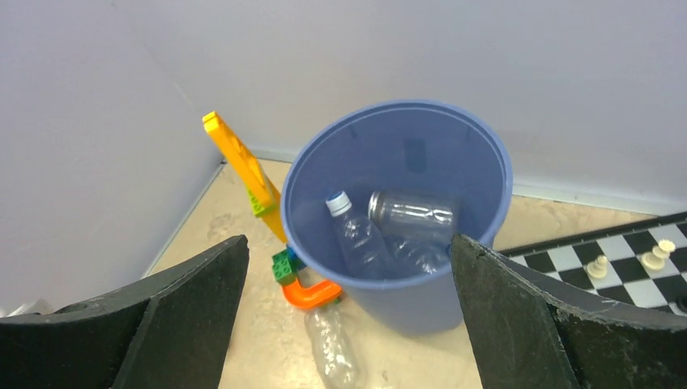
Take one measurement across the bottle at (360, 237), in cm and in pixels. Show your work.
Real span ≈ 5.6 cm
Edges: (340, 247), (377, 229)
Span in pixels = √((377 - 340)² + (247 - 229)²) = 41 px
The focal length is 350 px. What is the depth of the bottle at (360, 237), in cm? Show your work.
Distance from the camera = focal length × real span / span in pixels = 350 × 5.6 / 41 = 47.8 cm
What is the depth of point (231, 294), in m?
0.126
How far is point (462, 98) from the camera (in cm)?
53.6
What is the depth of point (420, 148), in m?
0.481
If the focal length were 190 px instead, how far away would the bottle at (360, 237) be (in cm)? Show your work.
Distance from the camera = focal length × real span / span in pixels = 190 × 5.6 / 41 = 26.0 cm
